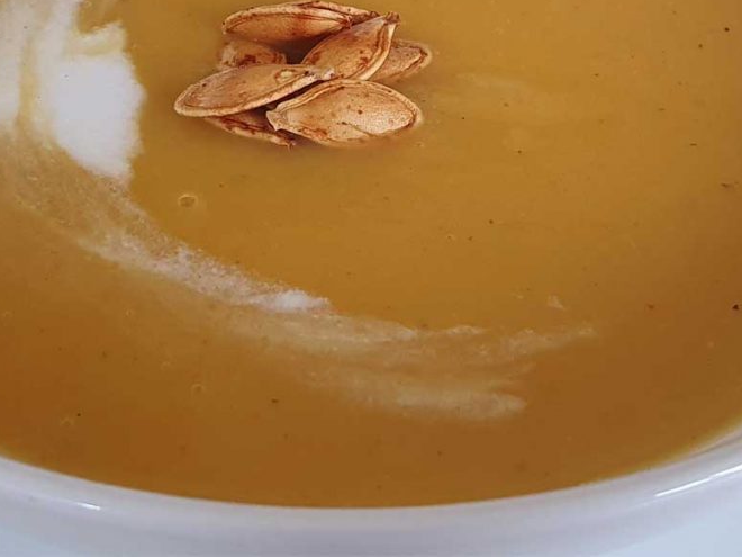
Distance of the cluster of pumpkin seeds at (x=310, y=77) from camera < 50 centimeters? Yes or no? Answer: Yes
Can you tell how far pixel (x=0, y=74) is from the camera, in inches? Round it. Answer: About 12 inches
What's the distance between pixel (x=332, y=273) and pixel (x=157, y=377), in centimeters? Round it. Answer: About 3 centimeters
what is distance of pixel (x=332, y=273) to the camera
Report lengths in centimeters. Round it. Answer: About 26 centimeters
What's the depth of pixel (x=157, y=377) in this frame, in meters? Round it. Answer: About 0.25 meters
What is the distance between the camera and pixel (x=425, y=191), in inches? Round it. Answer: About 11 inches
